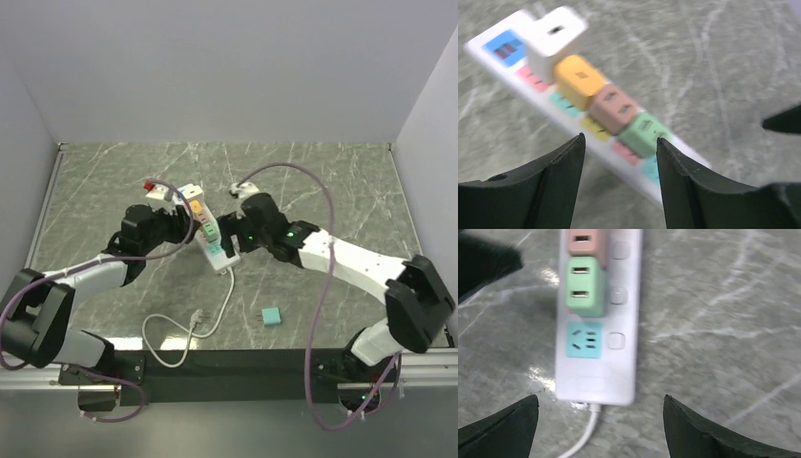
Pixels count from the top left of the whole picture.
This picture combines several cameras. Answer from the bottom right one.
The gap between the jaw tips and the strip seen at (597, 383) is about 86mm.
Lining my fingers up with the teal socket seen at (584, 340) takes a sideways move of 18mm left.
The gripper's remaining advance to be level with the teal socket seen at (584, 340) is 92mm.
